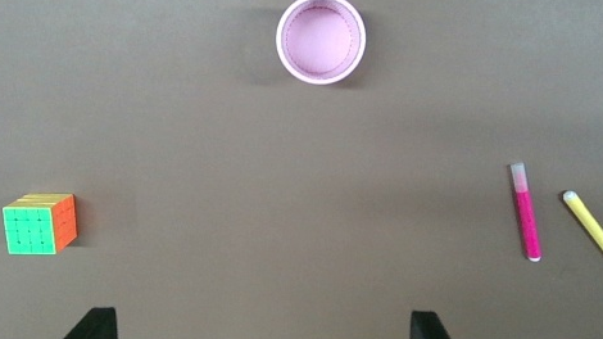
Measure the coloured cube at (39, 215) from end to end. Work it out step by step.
Real size ~ 7.4 cm
Opposite edges: (39, 194), (39, 253)
Apparent size = 253 - 194 = 59 px
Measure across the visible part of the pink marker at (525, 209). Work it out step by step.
Real size ~ 13.0 cm
Opposite edges: (517, 164), (534, 261)
Apparent size = sqrt((534 - 517)**2 + (261 - 164)**2) = 98 px
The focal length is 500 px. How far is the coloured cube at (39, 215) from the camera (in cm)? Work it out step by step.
Distance = focal length * real size / apparent size = 500 * 7.4 / 59 = 62.7 cm
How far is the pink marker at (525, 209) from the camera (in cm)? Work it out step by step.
Distance = focal length * real size / apparent size = 500 * 13.0 / 98 = 66.3 cm
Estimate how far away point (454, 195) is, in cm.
63.3
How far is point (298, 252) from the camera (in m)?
0.656
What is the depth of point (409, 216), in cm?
64.1
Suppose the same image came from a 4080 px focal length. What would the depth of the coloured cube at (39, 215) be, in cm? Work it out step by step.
Distance = focal length * real size / apparent size = 4080 * 7.4 / 59 = 511.7 cm
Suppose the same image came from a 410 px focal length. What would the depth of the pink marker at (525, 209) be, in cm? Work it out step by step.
Distance = focal length * real size / apparent size = 410 * 13.0 / 98 = 54.4 cm
